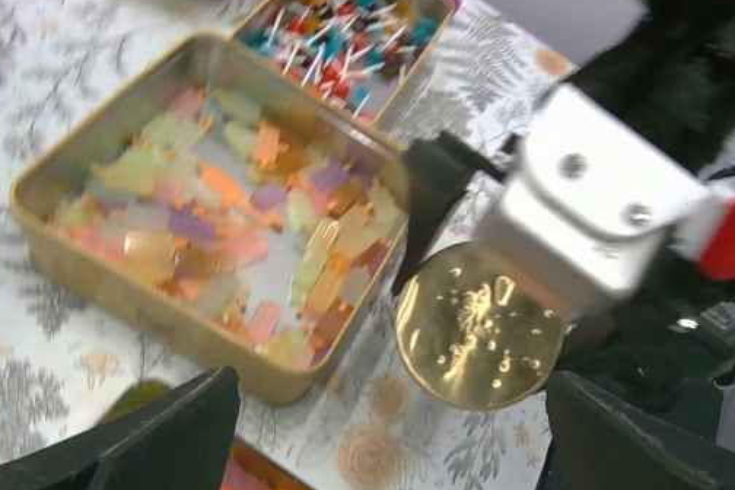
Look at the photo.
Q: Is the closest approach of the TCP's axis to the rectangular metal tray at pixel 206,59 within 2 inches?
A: no
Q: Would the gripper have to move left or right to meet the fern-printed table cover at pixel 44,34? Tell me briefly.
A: Pretty sure it's left.
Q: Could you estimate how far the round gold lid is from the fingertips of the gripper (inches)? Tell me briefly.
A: Estimated at 5 inches.
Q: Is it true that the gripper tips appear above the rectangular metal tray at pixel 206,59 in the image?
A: No.
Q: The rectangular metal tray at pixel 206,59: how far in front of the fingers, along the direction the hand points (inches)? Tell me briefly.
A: Roughly 12 inches ahead of the tips.
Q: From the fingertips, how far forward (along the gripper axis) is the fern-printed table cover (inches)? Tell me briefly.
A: That'd be 12 inches.
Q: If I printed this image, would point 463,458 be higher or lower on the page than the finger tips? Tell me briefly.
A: In the image, point 463,458 appears lower than the finger tips.
